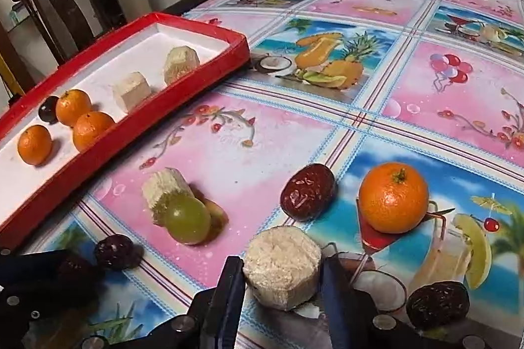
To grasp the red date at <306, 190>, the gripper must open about 3.1 cm.
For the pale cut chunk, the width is 2.9 cm.
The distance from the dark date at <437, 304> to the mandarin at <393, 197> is 5.0 cm.
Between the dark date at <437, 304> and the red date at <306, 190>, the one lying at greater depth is the red date.
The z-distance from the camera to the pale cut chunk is 11.0 cm.
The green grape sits 14.2 cm from the camera.
